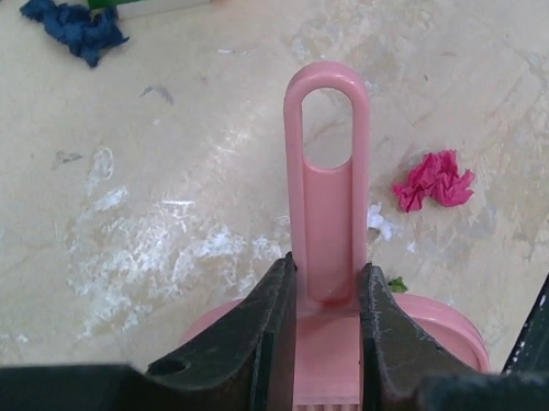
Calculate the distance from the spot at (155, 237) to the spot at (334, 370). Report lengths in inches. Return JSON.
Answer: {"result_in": 7.5}
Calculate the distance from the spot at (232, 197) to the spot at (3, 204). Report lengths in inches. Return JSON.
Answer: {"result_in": 5.2}
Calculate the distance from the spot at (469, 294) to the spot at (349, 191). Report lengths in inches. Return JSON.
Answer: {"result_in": 11.2}
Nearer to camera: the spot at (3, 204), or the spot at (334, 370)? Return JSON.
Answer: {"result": "spot at (334, 370)"}
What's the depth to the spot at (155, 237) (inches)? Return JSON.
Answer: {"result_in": 12.5}
